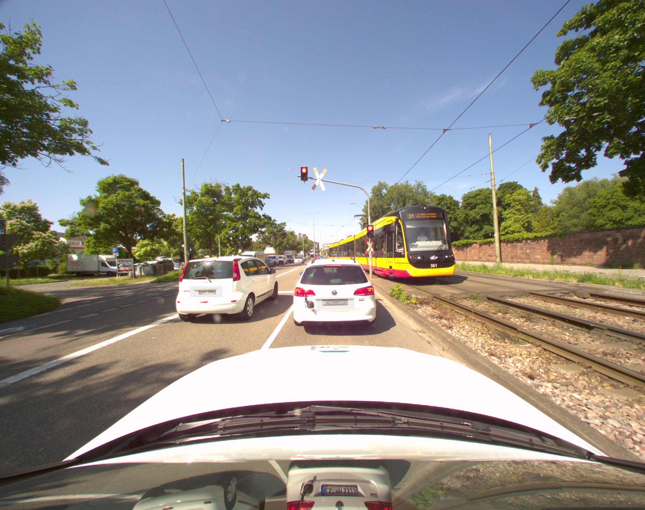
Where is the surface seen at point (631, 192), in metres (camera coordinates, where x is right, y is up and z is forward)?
(14.72, 2.94, 11.67)

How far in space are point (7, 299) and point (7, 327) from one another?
294 centimetres

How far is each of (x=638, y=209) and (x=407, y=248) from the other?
227 feet

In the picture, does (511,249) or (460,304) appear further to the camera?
(511,249)

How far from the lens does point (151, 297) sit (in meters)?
10.5

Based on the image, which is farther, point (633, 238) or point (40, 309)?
point (633, 238)

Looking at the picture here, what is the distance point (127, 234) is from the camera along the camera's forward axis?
77.3ft

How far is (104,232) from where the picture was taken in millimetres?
20432

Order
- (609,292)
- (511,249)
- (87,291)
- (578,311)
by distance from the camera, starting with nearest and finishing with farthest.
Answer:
(578,311) → (609,292) → (87,291) → (511,249)

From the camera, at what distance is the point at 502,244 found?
66.9 feet

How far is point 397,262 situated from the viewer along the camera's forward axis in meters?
11.1

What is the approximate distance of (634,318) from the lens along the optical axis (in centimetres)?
496

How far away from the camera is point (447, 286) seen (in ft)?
30.5

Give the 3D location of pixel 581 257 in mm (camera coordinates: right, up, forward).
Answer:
(14798, -213, 14024)

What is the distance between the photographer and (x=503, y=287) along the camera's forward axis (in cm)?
856

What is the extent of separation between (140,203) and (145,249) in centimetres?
3319

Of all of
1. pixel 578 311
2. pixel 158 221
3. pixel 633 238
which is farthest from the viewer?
pixel 158 221

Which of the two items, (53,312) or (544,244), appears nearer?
(53,312)

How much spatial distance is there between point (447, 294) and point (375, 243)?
6314 millimetres

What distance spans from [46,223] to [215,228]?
947 inches

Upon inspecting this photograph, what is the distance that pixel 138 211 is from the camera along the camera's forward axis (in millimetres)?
21786

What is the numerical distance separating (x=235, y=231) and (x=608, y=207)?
7325 cm

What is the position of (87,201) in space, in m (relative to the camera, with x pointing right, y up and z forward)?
(-20.09, 4.30, 20.26)
